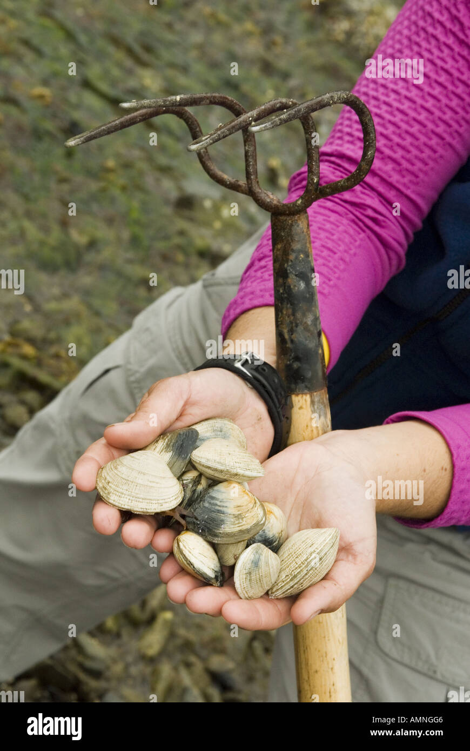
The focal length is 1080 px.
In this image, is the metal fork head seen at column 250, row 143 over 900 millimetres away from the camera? No
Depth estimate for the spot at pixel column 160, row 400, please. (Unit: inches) Estimated at 27 inches.
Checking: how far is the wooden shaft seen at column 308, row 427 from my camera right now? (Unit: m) The camera is 0.75 metres from the wooden shaft seen at column 308, row 427.
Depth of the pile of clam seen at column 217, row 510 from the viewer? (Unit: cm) The depth is 69 centimetres.
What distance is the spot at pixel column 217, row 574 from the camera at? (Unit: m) 0.69 metres or so.
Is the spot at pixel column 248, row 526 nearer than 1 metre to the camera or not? Yes
